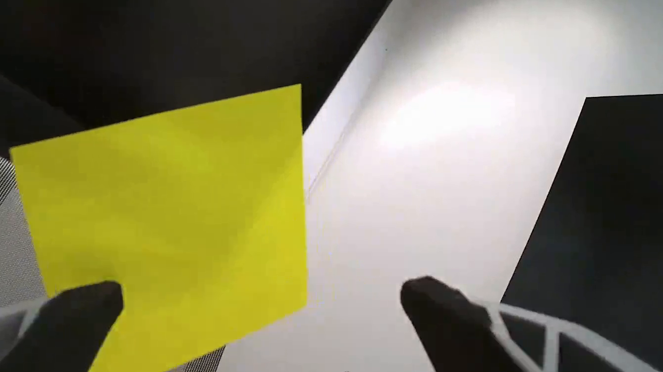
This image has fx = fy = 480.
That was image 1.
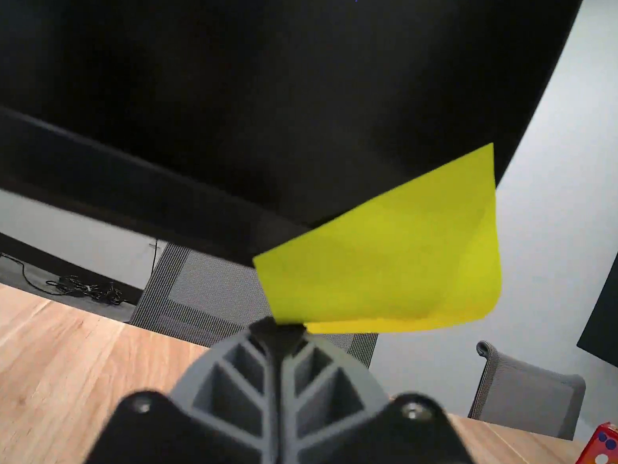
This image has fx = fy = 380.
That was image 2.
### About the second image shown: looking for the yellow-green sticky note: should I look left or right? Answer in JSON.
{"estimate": "right"}

